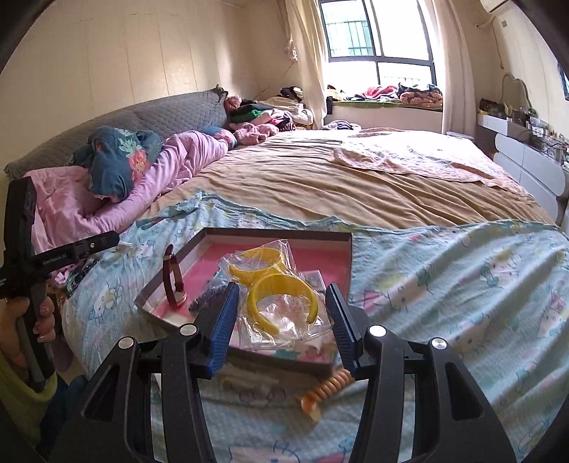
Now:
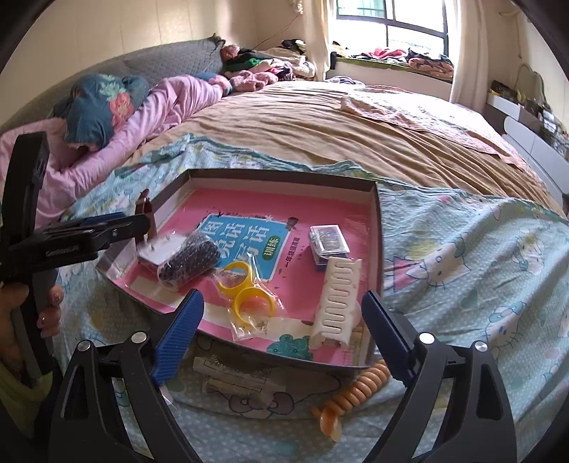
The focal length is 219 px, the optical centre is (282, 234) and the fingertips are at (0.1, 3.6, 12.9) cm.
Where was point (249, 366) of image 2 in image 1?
[253, 369]
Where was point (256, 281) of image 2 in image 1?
[262, 310]
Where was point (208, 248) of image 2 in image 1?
[225, 290]
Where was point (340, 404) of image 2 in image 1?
[318, 394]
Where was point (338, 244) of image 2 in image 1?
[318, 283]
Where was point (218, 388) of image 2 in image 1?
[231, 384]
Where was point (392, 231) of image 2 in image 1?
[365, 271]
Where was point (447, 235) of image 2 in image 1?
[413, 268]
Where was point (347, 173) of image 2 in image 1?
[332, 227]
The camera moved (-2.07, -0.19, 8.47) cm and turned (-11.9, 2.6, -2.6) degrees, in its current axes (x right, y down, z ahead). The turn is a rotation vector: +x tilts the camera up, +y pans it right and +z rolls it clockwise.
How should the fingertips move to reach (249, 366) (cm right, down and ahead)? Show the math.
In image 1: (253, 369)
Lens distortion: too large to triangulate
Depth ~ 15.5 cm
Right of the camera ~ -2.7 cm
Down from the camera ~ 10.9 cm
From the fingertips = (right, down, depth) - fingertips = (-2.7, 10.9, 15.5) - (0.1, 3.6, 12.9) = (-2.8, 7.3, 2.6) cm
Is that point where the fingertips would close? no
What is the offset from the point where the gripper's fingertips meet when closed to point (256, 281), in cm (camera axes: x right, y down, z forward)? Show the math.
In image 1: (262, 310)
Lens distortion: too large to triangulate
Depth ~ 20.1 cm
Right of the camera = (x - centre x) * depth / focal length = (256 - 282) * 20.1 / 219 = -2.4 cm
Down from the camera = (y - centre y) * depth / focal length = (281 - 234) * 20.1 / 219 = 4.3 cm
From the fingertips = (right, down, depth) - fingertips = (-2.4, 4.3, 20.1) - (0.1, 3.6, 12.9) = (-2.5, 0.7, 7.2) cm
Is that point where the fingertips would close? no
